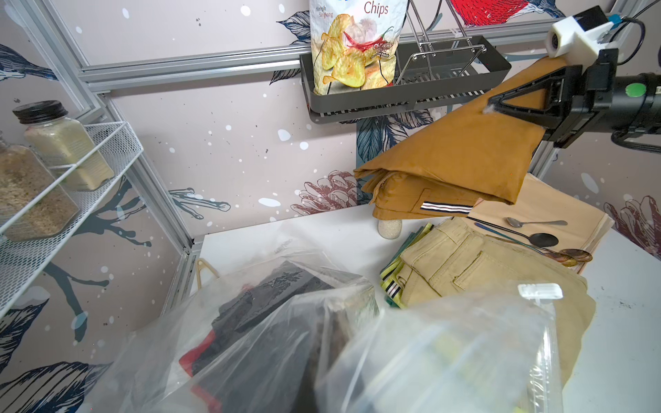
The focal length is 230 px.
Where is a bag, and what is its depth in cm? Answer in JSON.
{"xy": [354, 29], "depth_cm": 36.6}
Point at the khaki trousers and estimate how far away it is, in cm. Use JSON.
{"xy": [458, 260], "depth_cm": 47.0}
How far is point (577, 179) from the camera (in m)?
0.731
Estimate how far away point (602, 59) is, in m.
0.244
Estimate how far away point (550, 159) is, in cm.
79.4
